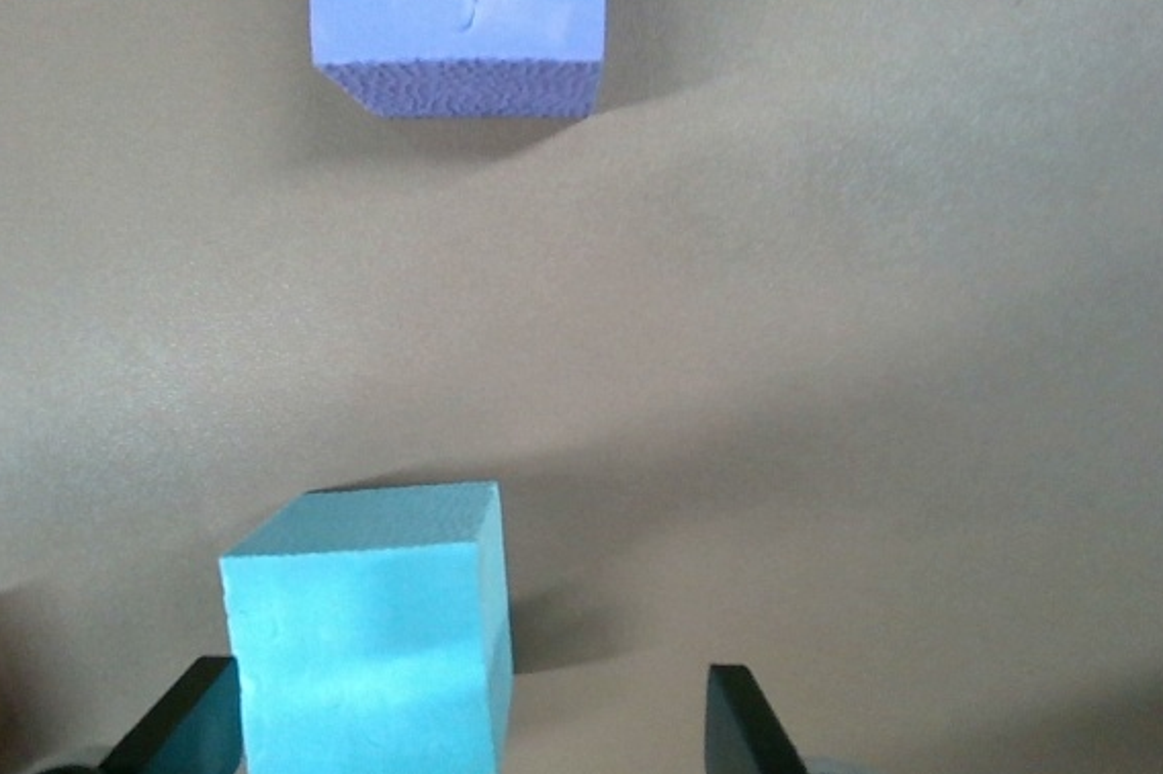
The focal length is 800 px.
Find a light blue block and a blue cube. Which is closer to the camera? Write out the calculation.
Light blue block: pixel (365, 594), depth: about 17.5 cm
Blue cube: pixel (447, 7), depth: about 15.5 cm
Compare the depths: 15.5 < 17.5
Closer: blue cube
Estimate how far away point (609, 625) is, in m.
0.235
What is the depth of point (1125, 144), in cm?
20.8
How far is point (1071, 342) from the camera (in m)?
0.217
